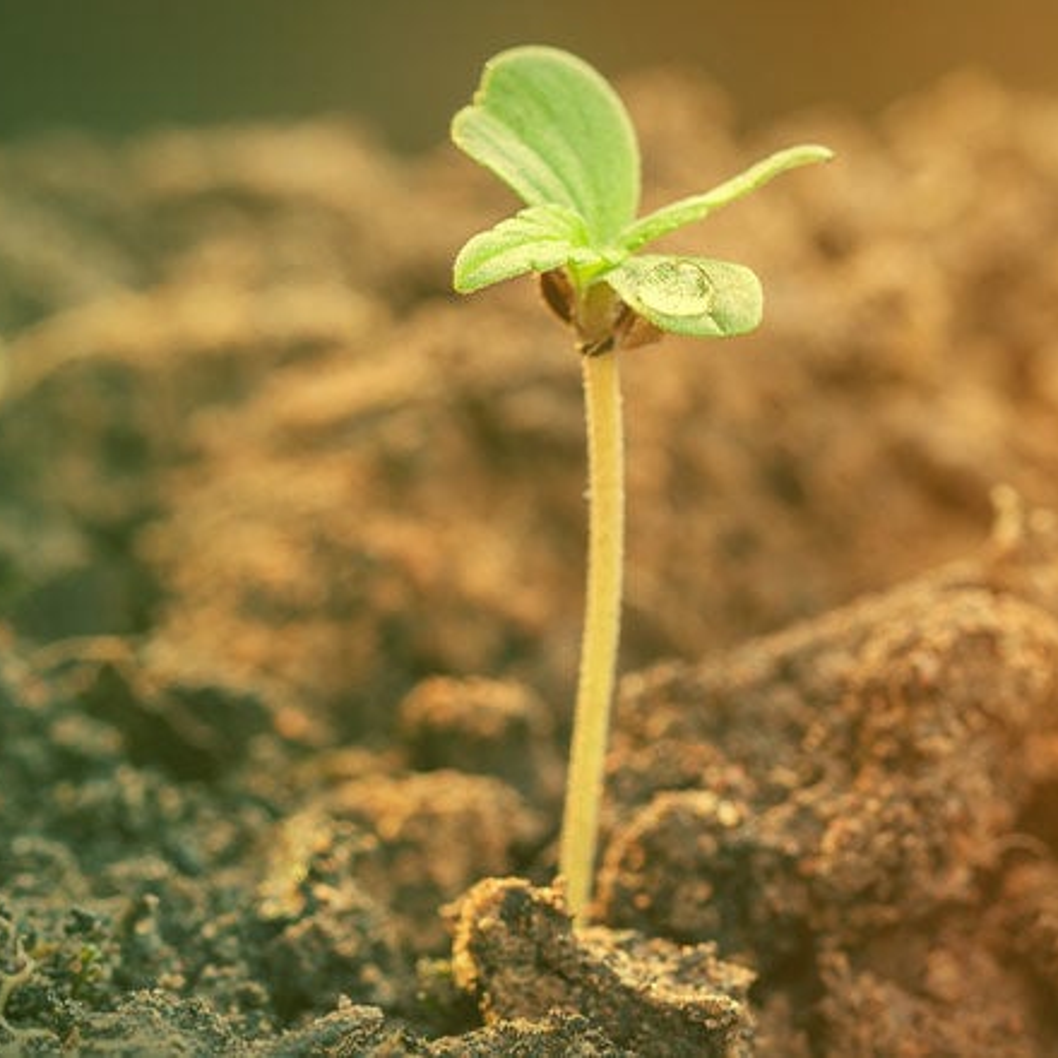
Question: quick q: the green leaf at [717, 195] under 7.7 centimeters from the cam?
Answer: no

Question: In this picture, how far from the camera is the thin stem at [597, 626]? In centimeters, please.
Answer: 14.6 centimeters

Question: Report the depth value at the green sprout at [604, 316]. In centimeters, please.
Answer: 13.7 centimeters

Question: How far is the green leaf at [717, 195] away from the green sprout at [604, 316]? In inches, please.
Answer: 0.4 inches

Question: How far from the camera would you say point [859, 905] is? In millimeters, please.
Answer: 153 millimeters

